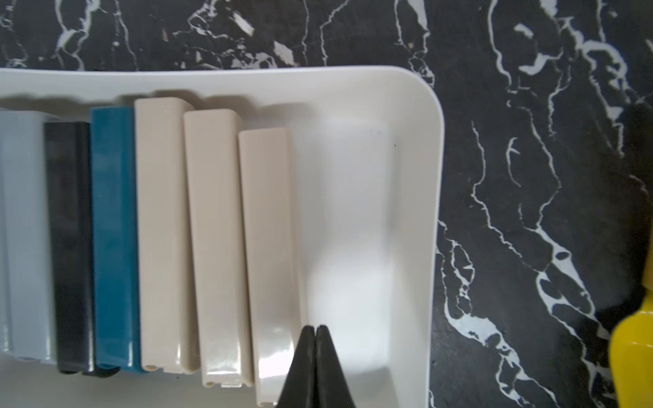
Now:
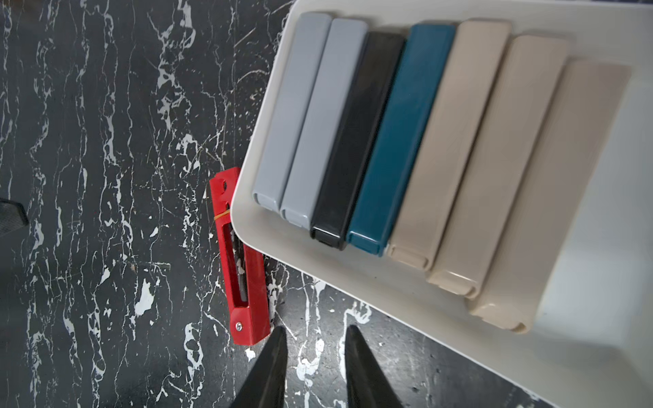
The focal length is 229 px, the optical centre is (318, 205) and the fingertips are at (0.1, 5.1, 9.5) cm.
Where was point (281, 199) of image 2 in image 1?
[12, 347]
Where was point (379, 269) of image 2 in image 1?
[160, 382]
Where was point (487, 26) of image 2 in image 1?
[161, 105]
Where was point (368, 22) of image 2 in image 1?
[50, 111]
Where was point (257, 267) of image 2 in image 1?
out of view
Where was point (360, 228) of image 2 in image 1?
[107, 354]
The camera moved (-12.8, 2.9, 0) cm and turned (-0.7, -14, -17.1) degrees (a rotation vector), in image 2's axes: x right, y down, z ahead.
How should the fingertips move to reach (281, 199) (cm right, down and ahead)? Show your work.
In image 1: (12, 347)
Lens distortion: small
Corrected for the turn = (12, 347) rotated by (0.7, 14, 17.1) degrees = (113, 244)
Parallax in x = 113 − 281 = -168 px
Pixels from centre = 113 − 318 = -205 px
Depth = (focal length × move right − pixels from centre × move ahead) ÷ parallax = (229 × (-12.8) − (-205) × 0) ÷ (-168) = (-2931.2 − 0) ÷ (-168) = -2931.2 ÷ (-168) = 17.4 cm
Right of the camera = (x − centre x) × depth ÷ focal length = (281 − 318) × 17.4 ÷ 229 = -2.8 cm
Down from the camera = (y − centre y) × depth ÷ focal length = (199 − 205) × 17.4 ÷ 229 = -0.5 cm
From the fingertips = (right, down, depth) − fingertips = (-2.8, -0.5, 17.4) − (0.1, 5.1, 9.5) = (-2.9, -5.6, 7.9) cm
Between the fingers? no
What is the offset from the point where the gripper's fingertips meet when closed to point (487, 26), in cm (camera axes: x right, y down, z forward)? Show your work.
In image 1: (161, 105)
Lens distortion: small
Corrected for the turn = (161, 105) rotated by (0.7, 14, 17.1) degrees = (263, 83)
Parallax in x = 263 − 487 = -224 px
Pixels from centre = 263 − 318 = -55 px
Depth = (focal length × move right − pixels from centre × move ahead) ÷ parallax = (229 × (-12.8) − (-55) × 0) ÷ (-224) = (-2931.2 − 0) ÷ (-224) = -2931.2 ÷ (-224) = 13.1 cm
Right of the camera ≈ 9.8 cm
Down from the camera ≈ -9.6 cm
From the fingertips = (right, down, depth) − fingertips = (9.8, -9.6, 13.1) − (0.1, 5.1, 9.5) = (9.7, -14.7, 3.6) cm
Between the fingers? no
